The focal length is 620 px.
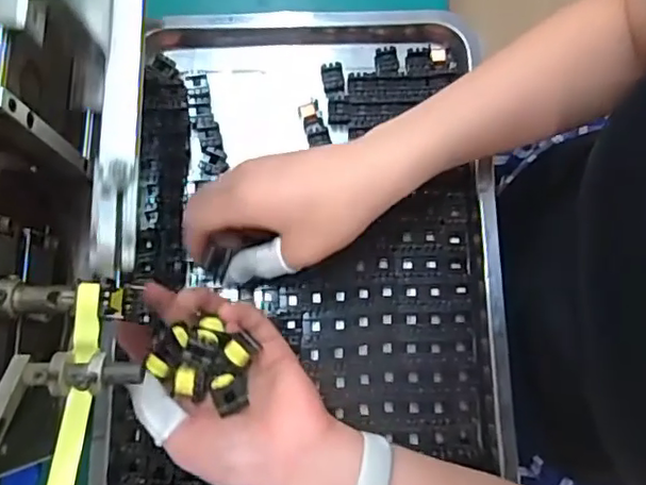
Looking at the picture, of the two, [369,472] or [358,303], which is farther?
[358,303]

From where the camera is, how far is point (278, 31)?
1.638ft

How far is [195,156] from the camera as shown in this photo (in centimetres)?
48.6

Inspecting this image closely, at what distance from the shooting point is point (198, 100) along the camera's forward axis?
49.0cm

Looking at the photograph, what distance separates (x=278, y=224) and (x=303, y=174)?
0.113ft

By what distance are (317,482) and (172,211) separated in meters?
0.233

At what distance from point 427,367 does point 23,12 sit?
343 mm

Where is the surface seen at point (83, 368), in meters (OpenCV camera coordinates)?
(-0.113, 0.059, 0.295)

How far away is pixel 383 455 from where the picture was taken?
1.156 feet

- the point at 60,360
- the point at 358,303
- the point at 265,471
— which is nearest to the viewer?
the point at 60,360

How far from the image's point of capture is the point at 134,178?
34.2 cm

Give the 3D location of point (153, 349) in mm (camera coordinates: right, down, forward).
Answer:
(-101, 63, 372)

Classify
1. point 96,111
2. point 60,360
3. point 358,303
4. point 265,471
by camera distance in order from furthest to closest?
point 358,303 > point 96,111 > point 265,471 > point 60,360

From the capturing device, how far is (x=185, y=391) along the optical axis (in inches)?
14.57

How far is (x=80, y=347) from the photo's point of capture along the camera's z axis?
29.9 cm

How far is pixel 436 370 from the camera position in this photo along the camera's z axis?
45.9cm

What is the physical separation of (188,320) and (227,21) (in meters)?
0.251

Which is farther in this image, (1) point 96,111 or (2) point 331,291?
(2) point 331,291

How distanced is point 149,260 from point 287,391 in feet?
0.546

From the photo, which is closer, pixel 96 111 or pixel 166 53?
pixel 96 111

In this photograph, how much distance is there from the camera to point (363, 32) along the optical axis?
1.643 ft

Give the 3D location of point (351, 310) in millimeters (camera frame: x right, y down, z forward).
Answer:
(21, 50, 467)

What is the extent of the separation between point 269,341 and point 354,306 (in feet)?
0.326
